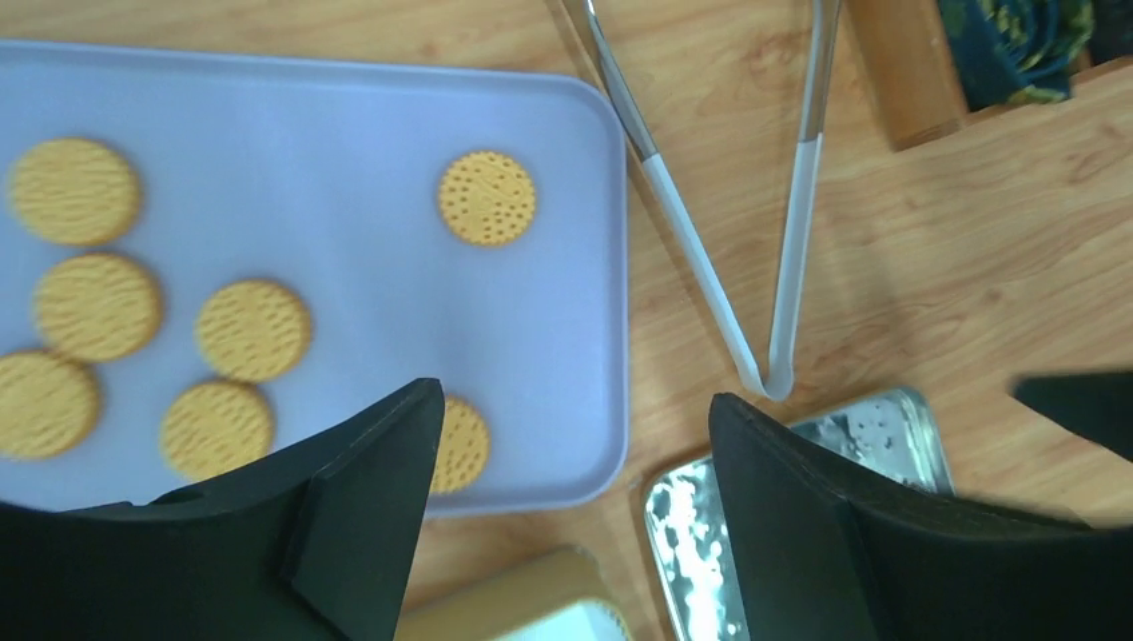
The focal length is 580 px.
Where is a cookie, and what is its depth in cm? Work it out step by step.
Position in the image: (485, 196)
Edge pixels: (438, 198), (535, 198)
Apparent size = 535 - 438 = 97 px
Actual size ≈ 4.8 cm
Distance from the camera = focal length × actual size / apparent size = 580 × 4.8 / 97 = 28.7 cm
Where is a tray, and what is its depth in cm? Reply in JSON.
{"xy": [289, 152], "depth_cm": 27.9}
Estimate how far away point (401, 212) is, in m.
0.290
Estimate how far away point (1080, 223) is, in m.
0.374
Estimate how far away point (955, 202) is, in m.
0.356
